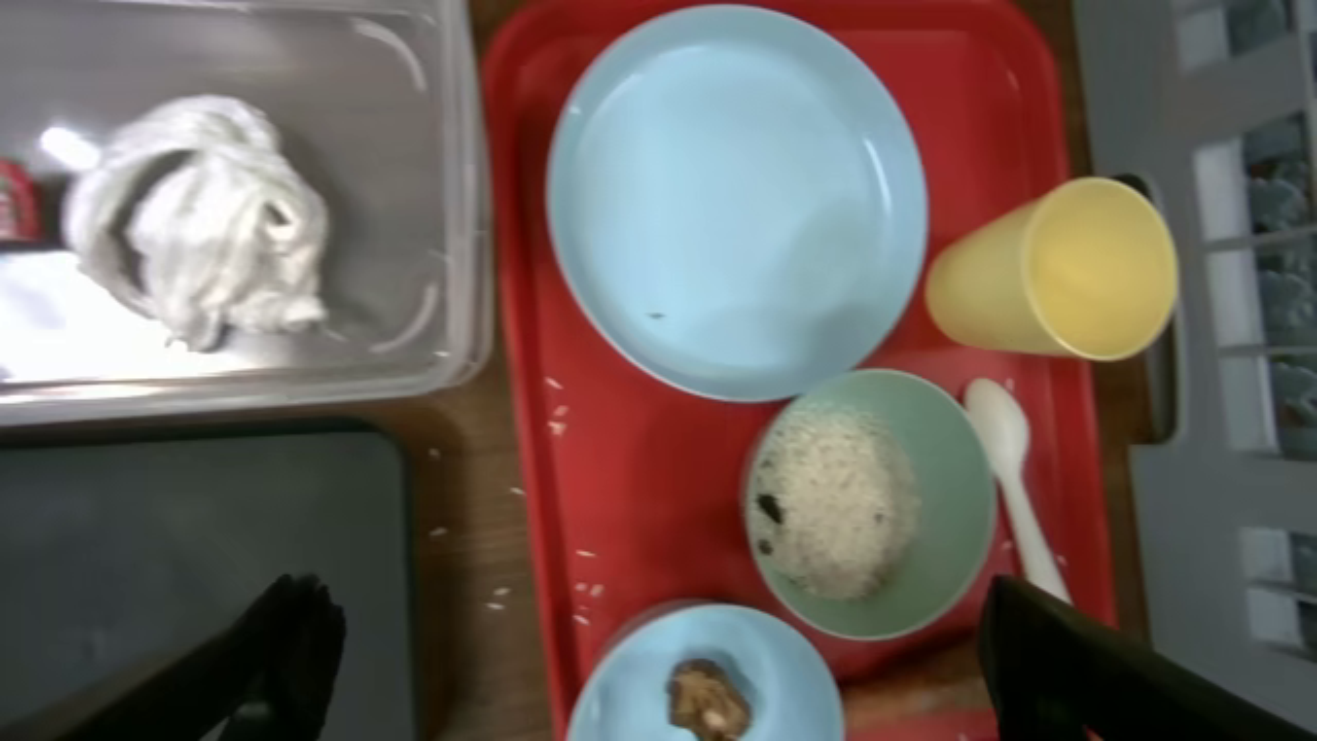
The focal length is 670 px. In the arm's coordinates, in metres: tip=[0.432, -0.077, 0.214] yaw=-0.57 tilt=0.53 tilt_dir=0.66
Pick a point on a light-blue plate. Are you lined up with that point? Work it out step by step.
Light-blue plate: at (737, 196)
Going straight down, the gripper lands at: (566, 464)
Error right in the image ≈ 0.081 m
Error up in the image ≈ 0.130 m
Image right, in the arm's axes = (cos(yaw), sin(yaw)) = (cos(-0.57), sin(-0.57)) = (0.842, -0.540)
Image up, in the arm's axes = (-sin(yaw), cos(yaw)) = (0.540, 0.842)
Move = error right × image right + error up × image up = 0.081 × (0.842, -0.540) + 0.130 × (0.540, 0.842) = (0.138, 0.066) m
New position = tip + move = (0.432, -0.077) + (0.138, 0.066) = (0.570, -0.011) m
Length of the move = √(0.138² + 0.066²) = 0.153 m
Lined up (within 0.02 m)? 0.153 ≥ 0.02, so no
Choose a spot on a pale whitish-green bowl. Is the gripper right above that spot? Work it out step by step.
Pale whitish-green bowl: at (931, 579)
Going straight down, the gripper lands at: (566, 464)
Error right in the image ≈ 0.168 m
Error up in the image ≈ -0.053 m
Image right, in the arm's axes = (cos(yaw), sin(yaw)) = (cos(-0.57), sin(-0.57)) = (0.842, -0.540)
Image up, in the arm's axes = (-sin(yaw), cos(yaw)) = (0.540, 0.842)
Move = error right × image right + error up × image up = 0.168 × (0.842, -0.540) + (-0.053) × (0.540, 0.842) = (0.113, -0.135) m
New position = tip + move = (0.432, -0.077) + (0.113, -0.135) = (0.545, -0.212) m
Length of the move = √(0.113² + (-0.135)²) = 0.176 m
Lined up (within 0.02 m)? 0.176 ≥ 0.02, so no
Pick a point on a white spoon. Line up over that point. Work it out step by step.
White spoon: at (994, 410)
Going straight down, the gripper lands at: (566, 464)
Error right in the image ≈ 0.223 m
Error up in the image ≈ 0.026 m
Image right, in the arm's axes = (cos(yaw), sin(yaw)) = (cos(-0.57), sin(-0.57)) = (0.842, -0.540)
Image up, in the arm's axes = (-sin(yaw), cos(yaw)) = (0.540, 0.842)
Move = error right × image right + error up × image up = 0.223 × (0.842, -0.540) + 0.026 × (0.540, 0.842) = (0.202, -0.099) m
New position = tip + move = (0.432, -0.077) + (0.202, -0.099) = (0.634, -0.176) m
Length of the move = √(0.202² + (-0.099)²) = 0.225 m
Lined up already (within 0.02 m)? 0.225 ≥ 0.02, so no
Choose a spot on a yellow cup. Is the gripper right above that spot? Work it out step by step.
Yellow cup: at (1054, 285)
Going straight down, the gripper lands at: (566, 464)
Error right in the image ≈ 0.231 m
Error up in the image ≈ 0.088 m
Image right, in the arm's axes = (cos(yaw), sin(yaw)) = (cos(-0.57), sin(-0.57)) = (0.842, -0.540)
Image up, in the arm's axes = (-sin(yaw), cos(yaw)) = (0.540, 0.842)
Move = error right × image right + error up × image up = 0.231 × (0.842, -0.540) + 0.088 × (0.540, 0.842) = (0.242, -0.051) m
New position = tip + move = (0.432, -0.077) + (0.242, -0.051) = (0.674, -0.128) m
Length of the move = √(0.242² + (-0.051)²) = 0.247 m
Lined up (within 0.02 m)? 0.247 ≥ 0.02, so no
